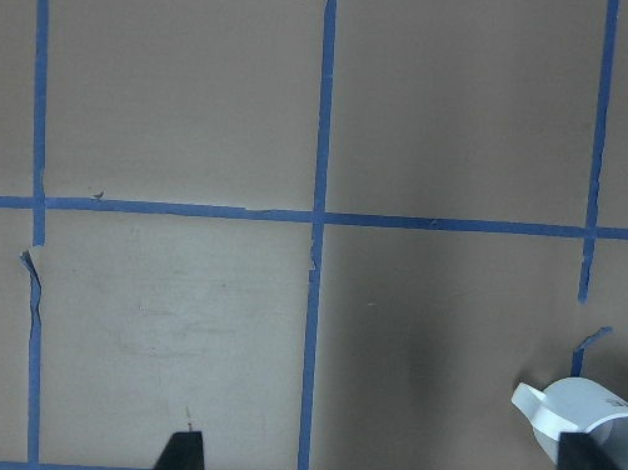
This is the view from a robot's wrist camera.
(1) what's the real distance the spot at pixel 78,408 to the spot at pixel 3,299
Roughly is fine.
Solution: My estimate is 116 millimeters.
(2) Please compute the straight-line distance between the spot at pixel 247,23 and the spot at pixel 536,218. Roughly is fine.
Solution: I'd say 301 millimeters.
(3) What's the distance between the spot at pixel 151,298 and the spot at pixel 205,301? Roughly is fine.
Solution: Around 47 millimeters, point to point.
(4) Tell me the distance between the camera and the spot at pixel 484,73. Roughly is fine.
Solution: Looks like 496 millimeters.
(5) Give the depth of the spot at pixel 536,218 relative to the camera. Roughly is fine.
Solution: 505 millimeters or so.
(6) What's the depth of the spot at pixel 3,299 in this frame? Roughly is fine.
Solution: 512 millimeters, roughly.
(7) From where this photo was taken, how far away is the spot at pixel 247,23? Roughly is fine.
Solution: About 493 millimeters from the camera.
